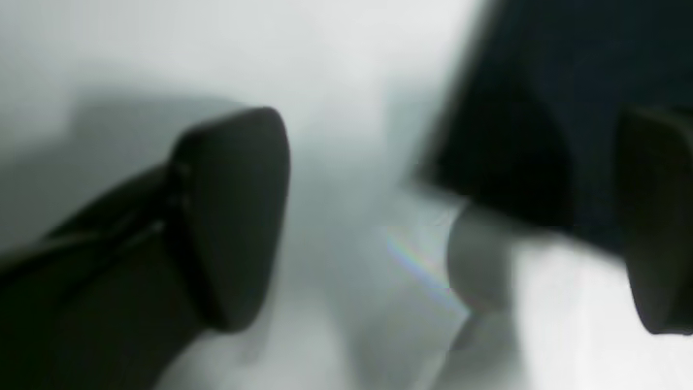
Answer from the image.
Question: How much extra depth does point column 691, row 54 have over point column 168, row 269?
Answer: 2 inches

Question: Range to point column 463, row 118?
Answer: 5 inches

Question: Let me know the depth of point column 456, row 35.
Answer: 5 inches

Question: Kindly provide the distance between point column 168, row 269 and point column 691, row 54.
Answer: 6 inches

Question: Point column 237, row 344 further away than point column 648, row 202? Reply YES or NO.
Answer: YES

Question: depth of point column 264, row 46
Answer: 5 inches

